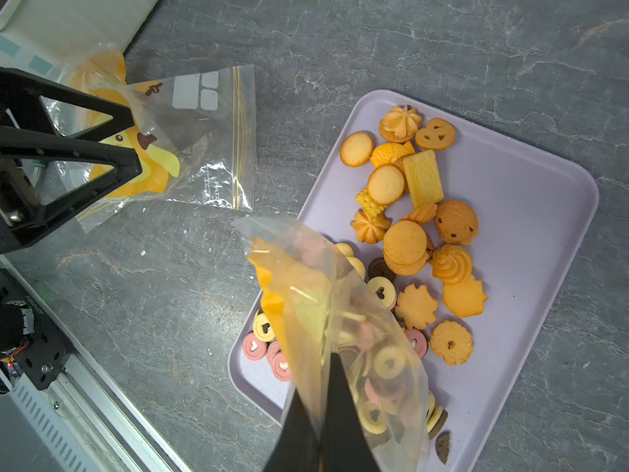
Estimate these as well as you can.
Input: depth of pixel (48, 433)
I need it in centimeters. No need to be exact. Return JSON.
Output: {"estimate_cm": 38}
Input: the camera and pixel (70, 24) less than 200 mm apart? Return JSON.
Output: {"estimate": false}
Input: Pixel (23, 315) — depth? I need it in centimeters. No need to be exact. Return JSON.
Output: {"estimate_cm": 39}
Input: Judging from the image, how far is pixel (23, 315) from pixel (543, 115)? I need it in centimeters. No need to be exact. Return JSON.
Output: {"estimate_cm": 73}
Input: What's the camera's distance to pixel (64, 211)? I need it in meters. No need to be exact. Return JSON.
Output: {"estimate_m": 0.17}
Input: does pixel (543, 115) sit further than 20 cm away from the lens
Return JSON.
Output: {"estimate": true}
